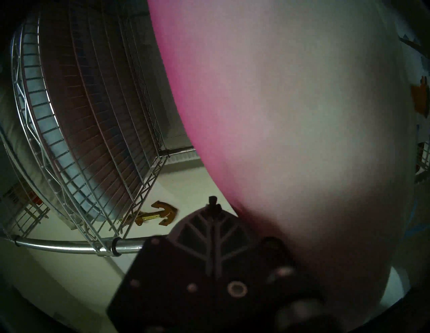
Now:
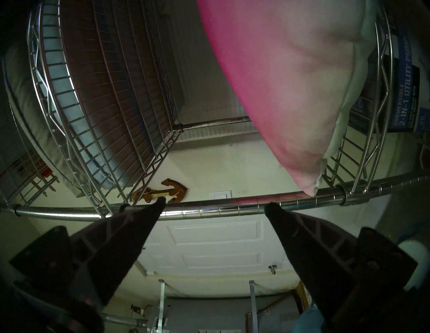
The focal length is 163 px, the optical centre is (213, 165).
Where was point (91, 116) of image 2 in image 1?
[81, 160]
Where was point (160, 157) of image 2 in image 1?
[148, 186]
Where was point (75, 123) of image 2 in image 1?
[67, 170]
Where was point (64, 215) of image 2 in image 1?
[62, 248]
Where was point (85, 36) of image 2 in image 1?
[69, 83]
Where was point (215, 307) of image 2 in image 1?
hidden
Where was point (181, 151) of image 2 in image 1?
[169, 174]
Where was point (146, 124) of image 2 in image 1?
[132, 157]
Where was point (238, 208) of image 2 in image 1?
hidden
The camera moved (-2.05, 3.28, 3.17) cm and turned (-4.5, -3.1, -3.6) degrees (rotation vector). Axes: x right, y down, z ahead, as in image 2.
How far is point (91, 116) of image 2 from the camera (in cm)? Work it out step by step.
Same point in image 1: (81, 160)
Lens distortion: too large to triangulate
Estimated depth ~ 22.8 cm
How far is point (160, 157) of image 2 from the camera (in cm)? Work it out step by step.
Same point in image 1: (148, 186)
Lens distortion: small
With the camera's turn undone = (148, 186) rotated by (4.5, 3.1, 3.6) degrees = (158, 169)
Parallax in y = 169 - 157 = 12 px
Pixels from centre = 169 - 165 = 4 px
Depth = (focal length * move down - pixels from centre * move ahead) / parallax = (163 * 3.28 - 4 * 3.17) / 12 = (534.64 - 12.68) / 12 = 521.96 / 12 = 43.5 cm
